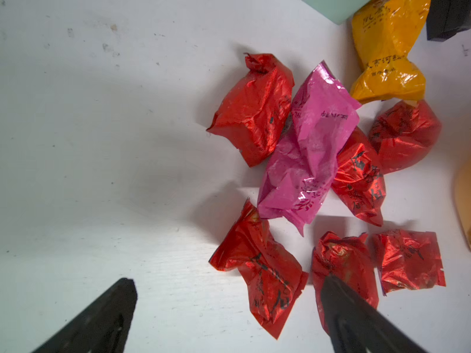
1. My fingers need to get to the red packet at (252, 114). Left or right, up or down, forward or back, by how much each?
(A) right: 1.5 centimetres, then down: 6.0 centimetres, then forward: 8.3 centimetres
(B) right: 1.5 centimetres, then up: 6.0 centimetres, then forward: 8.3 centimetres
B
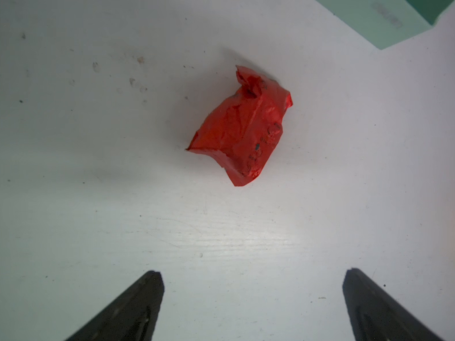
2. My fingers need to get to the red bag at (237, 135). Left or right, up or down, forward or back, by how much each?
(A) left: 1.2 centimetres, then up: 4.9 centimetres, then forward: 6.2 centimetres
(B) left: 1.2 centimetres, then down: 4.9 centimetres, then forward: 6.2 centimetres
A
